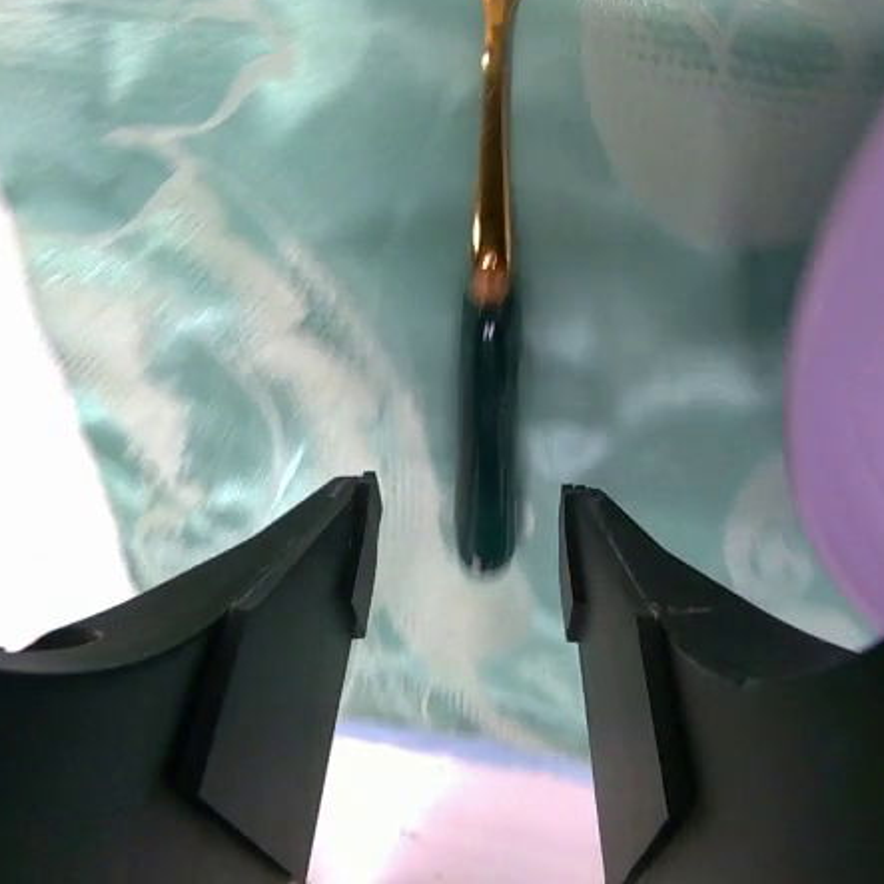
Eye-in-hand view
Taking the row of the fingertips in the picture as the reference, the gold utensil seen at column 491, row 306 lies above it.
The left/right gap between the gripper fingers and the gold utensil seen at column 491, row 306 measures 5 mm to the right.
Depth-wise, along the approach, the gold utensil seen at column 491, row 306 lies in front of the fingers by 30 mm.
